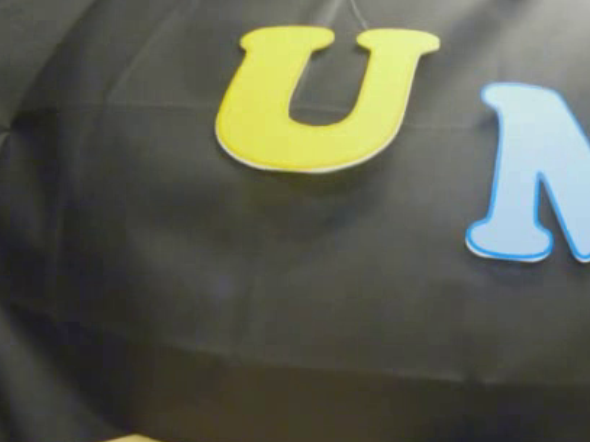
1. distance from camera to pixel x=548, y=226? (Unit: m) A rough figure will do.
About 0.62 m
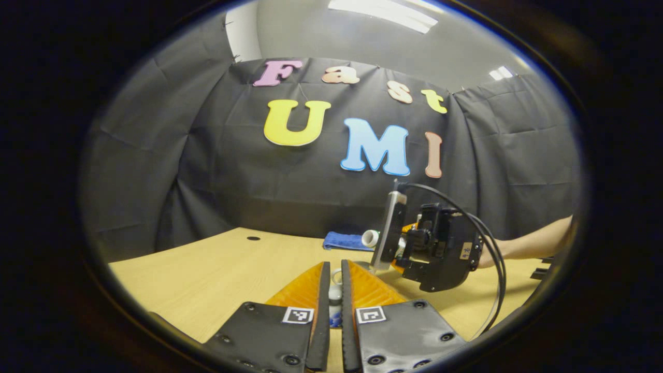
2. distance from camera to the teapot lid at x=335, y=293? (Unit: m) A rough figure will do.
About 0.08 m
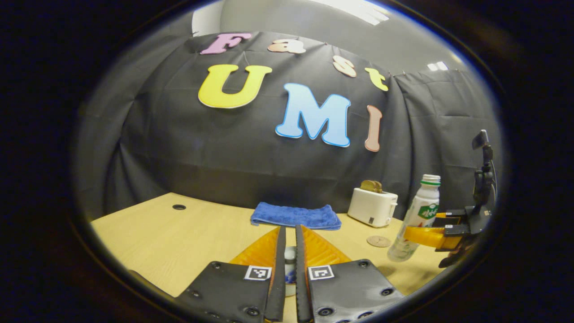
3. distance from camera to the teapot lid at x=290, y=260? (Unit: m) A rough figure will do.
About 0.07 m
